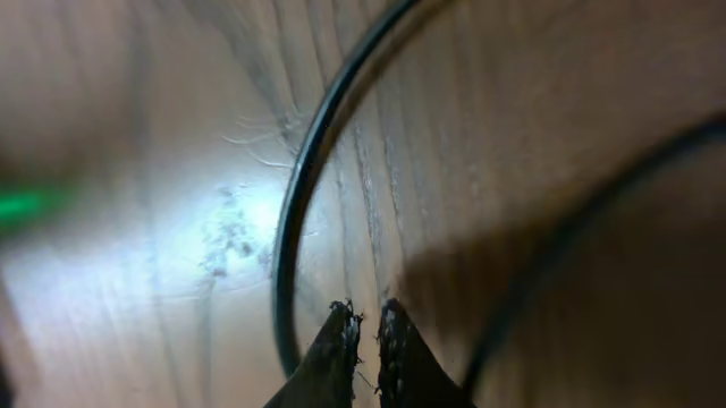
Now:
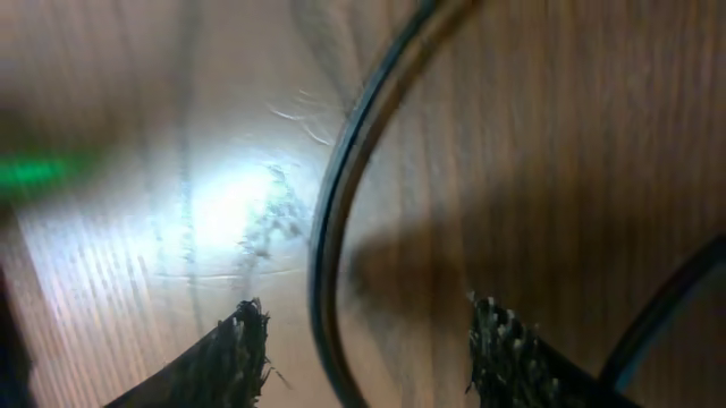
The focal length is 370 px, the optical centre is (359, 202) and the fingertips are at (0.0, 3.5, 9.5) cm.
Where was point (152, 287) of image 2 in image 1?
[121, 310]
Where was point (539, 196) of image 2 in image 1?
[466, 204]
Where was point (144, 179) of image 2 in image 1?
[108, 209]
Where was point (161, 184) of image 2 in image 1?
[124, 212]
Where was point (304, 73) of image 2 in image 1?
[245, 99]
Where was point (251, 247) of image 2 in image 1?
[210, 267]
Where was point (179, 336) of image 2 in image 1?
[147, 356]
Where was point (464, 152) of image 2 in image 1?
[395, 166]
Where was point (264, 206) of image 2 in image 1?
[218, 228]
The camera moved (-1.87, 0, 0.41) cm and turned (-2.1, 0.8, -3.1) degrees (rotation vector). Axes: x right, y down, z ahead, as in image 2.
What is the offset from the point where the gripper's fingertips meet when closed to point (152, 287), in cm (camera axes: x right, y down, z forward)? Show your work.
Match in image 1: (121, 310)
Lens distortion: small
With the camera's turn undone = (121, 310) rotated by (2.1, -0.8, 3.1) degrees = (111, 283)
Parallax in x = 111 - 152 = -41 px
Pixels from centre = 111 - 359 = -248 px
Depth = (focal length * move right - pixels from centre * move ahead) / parallax = (370 * (-1.87) - (-248) * 0.41) / (-41) = (-691.9 - (-101.68)) / (-41) = -590.22 / (-41) = 14.4 cm
Right of the camera ~ -8.2 cm
Down from the camera ~ 3.4 cm
From the fingertips = (right, down, depth) - fingertips = (-8.2, 3.4, 14.4) - (0.0, 3.5, 9.5) = (-8.2, -0.1, 4.9) cm
Would closing now pinch that exact spot? no
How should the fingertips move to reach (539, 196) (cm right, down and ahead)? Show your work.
Match in image 1: (466, 204)
Lens distortion: small
With the camera's turn undone = (466, 204) rotated by (2.1, -0.8, 3.1) degrees = (461, 196)
Parallax in x = 461 - 539 = -78 px
Pixels from centre = 461 - 359 = 102 px
Depth = (focal length * move right - pixels from centre * move ahead) / parallax = (370 * (-1.87) - 102 * 0.41) / (-78) = (-691.9 - 41.82) / (-78) = -733.72 / (-78) = 9.4 cm
Right of the camera = (x - centre x) * depth / focal length = (539 - 359) * 9.4 / 370 = 4.6 cm
Down from the camera = (y - centre y) * depth / focal length = (196 - 202) * 9.4 / 370 = -0.2 cm
From the fingertips = (right, down, depth) - fingertips = (4.6, -0.2, 9.4) - (0.0, 3.5, 9.5) = (4.6, -3.7, -0.1) cm
Would closing now pinch that exact spot? no
